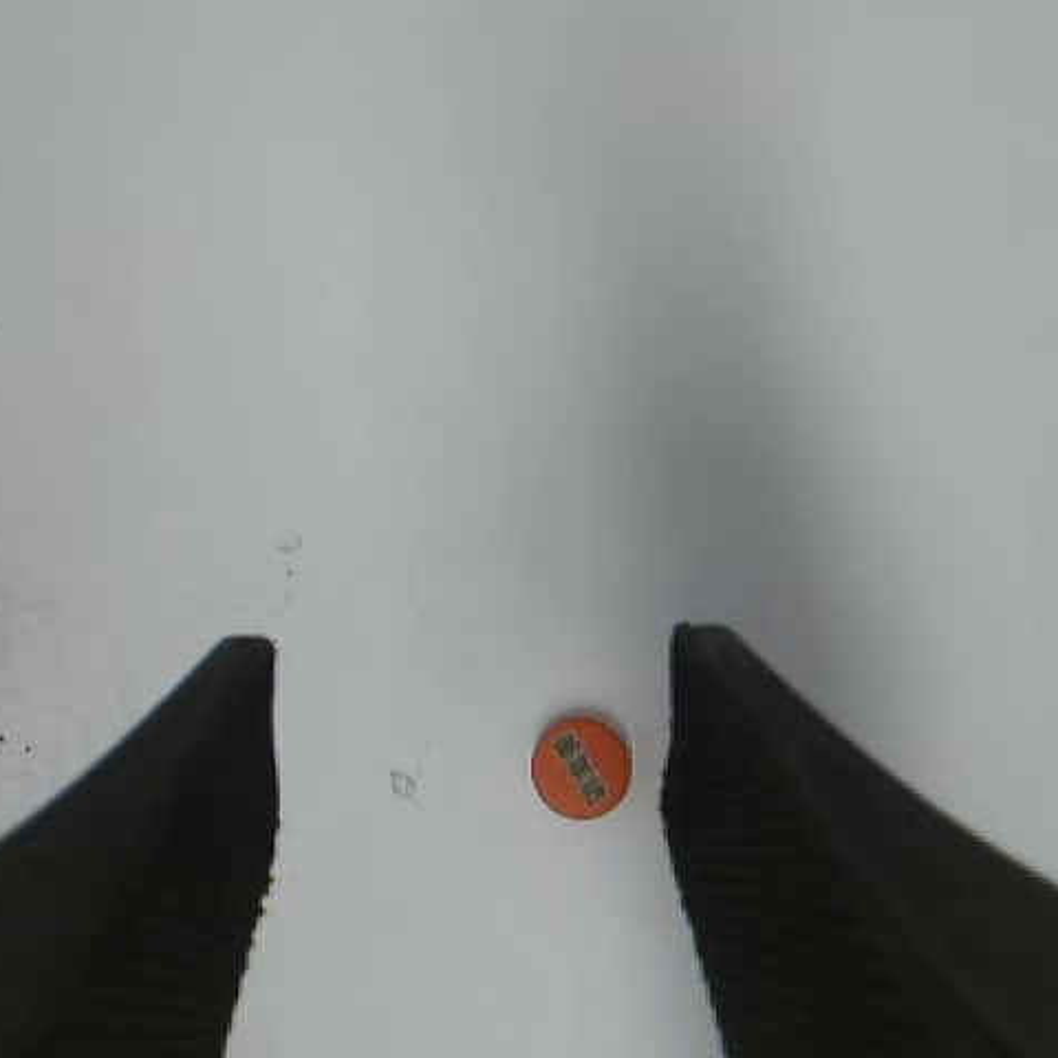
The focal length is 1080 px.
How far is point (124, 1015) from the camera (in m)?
0.072
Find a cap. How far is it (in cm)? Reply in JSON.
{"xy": [580, 763], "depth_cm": 31.3}
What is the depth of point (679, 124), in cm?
35.5
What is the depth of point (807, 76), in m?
0.351
